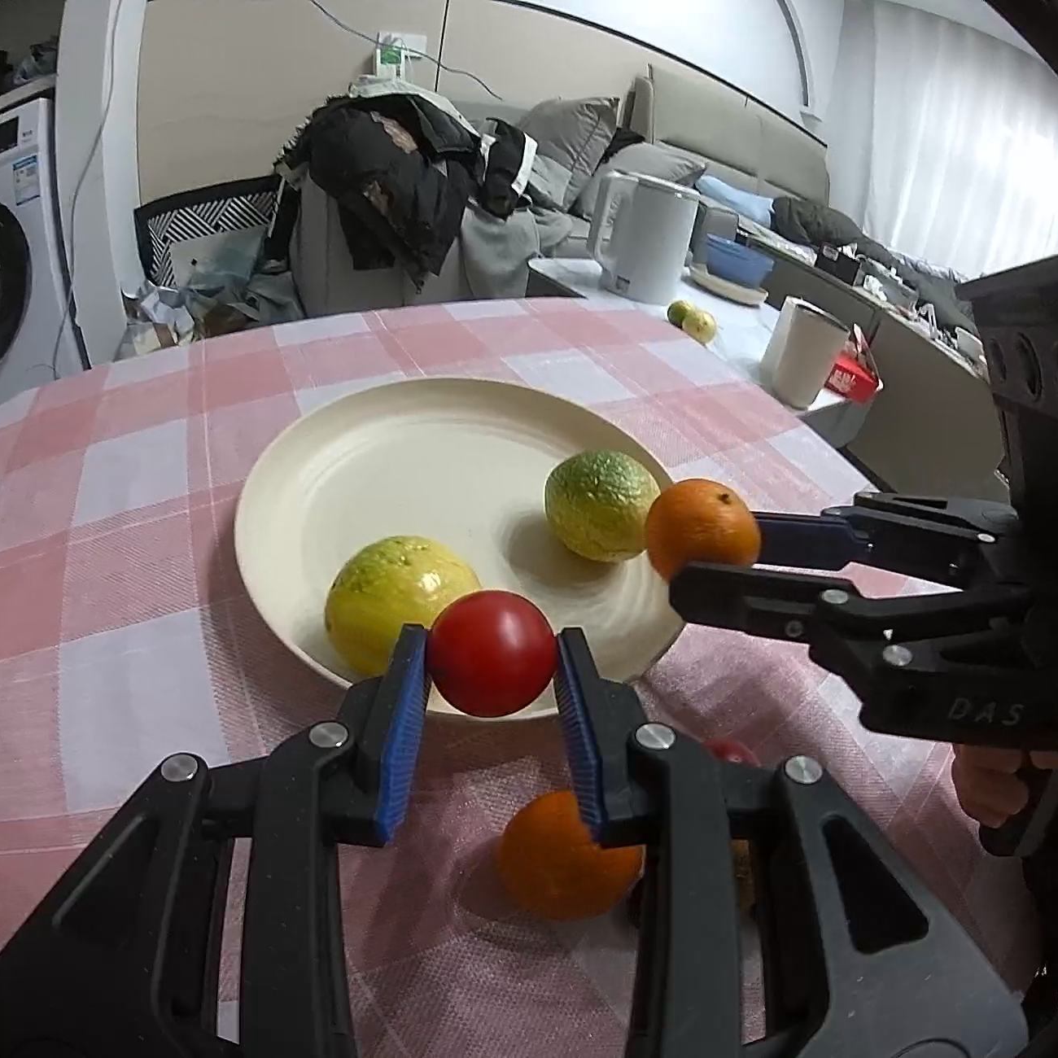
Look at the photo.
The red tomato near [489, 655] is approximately 30 millimeters in width.
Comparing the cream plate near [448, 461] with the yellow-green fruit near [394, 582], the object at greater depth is the cream plate.
